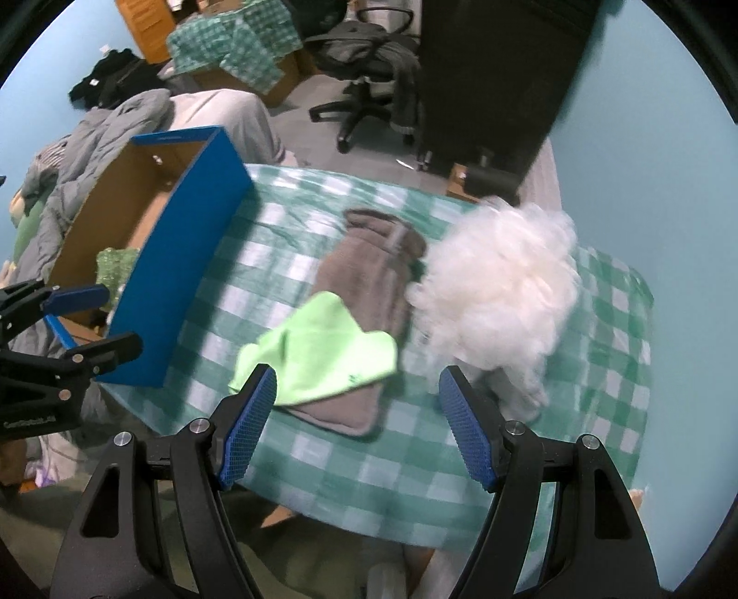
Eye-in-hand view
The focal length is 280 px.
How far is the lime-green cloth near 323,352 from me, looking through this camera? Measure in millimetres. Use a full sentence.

The lime-green cloth near 323,352 appears at a camera distance of 250 mm.

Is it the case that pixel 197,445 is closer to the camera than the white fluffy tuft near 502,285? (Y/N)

Y

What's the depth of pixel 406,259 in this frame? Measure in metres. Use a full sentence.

The distance between the lens and pixel 406,259 is 0.257 m.

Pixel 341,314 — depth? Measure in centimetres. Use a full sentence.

Pixel 341,314 sits 25.6 cm from the camera.

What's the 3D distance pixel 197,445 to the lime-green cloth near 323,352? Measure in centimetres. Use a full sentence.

Pixel 197,445 and the lime-green cloth near 323,352 are 18.6 cm apart.

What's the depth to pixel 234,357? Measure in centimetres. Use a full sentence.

In camera coordinates, pixel 234,357 has a depth of 28.9 cm.

